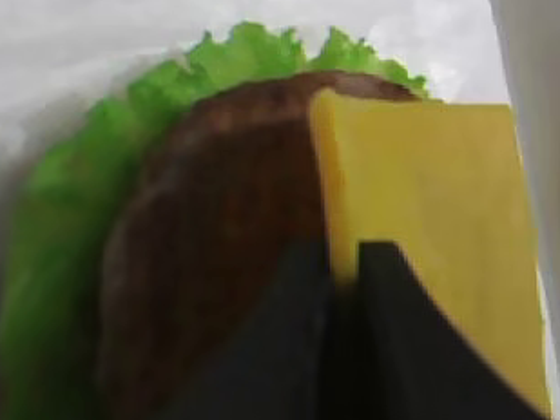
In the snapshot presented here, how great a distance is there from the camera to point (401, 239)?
13.4 centimetres

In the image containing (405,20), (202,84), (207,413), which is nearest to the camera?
(207,413)

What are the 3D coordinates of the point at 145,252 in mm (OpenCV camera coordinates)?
(-21, 6, 140)

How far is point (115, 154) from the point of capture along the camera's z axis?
0.15 metres

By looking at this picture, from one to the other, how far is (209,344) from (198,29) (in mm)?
76

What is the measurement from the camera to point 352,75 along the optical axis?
16.3 cm

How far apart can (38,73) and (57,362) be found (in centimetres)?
5.5

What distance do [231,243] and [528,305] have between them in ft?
0.20

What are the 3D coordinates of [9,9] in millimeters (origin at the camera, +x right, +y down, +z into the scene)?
(-51, -38, 168)

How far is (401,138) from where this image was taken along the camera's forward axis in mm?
139

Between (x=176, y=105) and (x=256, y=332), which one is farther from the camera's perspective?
(x=176, y=105)

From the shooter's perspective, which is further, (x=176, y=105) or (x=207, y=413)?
(x=176, y=105)

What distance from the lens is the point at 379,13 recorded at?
21.5cm

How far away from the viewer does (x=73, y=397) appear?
0.15 m

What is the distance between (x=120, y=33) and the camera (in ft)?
0.59

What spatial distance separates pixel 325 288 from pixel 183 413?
1.12 inches

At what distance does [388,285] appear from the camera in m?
0.10

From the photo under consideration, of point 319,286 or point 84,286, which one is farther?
point 84,286

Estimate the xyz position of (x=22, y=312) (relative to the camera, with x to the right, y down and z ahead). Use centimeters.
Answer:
(-4.1, 1.6, 15.0)

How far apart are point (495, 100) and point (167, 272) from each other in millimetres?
129

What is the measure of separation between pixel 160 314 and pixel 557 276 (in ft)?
0.48

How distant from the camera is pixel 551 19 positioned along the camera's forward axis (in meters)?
0.23

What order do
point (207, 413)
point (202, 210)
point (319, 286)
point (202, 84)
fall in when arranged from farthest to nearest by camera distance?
point (202, 84) > point (202, 210) > point (319, 286) > point (207, 413)
